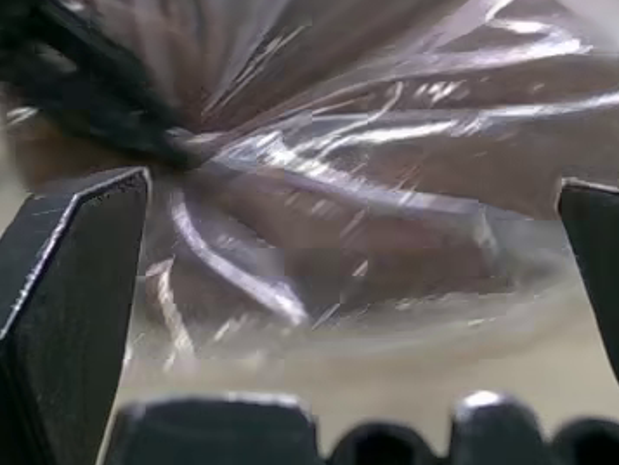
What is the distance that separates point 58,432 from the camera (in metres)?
0.07

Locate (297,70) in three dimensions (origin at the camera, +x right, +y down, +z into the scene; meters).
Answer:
(-0.004, -0.050, 0.209)

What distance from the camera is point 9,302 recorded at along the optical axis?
0.200ft

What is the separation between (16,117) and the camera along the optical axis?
234mm

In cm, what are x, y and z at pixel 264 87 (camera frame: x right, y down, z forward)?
(-1.4, -4.5, 20.7)

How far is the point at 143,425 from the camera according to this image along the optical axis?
0.05 m

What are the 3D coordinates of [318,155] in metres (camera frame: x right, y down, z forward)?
(0.002, -0.022, 0.195)

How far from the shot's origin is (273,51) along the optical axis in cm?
21.0

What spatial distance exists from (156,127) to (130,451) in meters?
0.17

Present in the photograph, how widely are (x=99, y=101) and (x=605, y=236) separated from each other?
16.1cm

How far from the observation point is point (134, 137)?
206mm

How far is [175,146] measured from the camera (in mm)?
203

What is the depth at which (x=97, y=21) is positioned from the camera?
0.23 m

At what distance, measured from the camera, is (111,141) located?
20.9cm
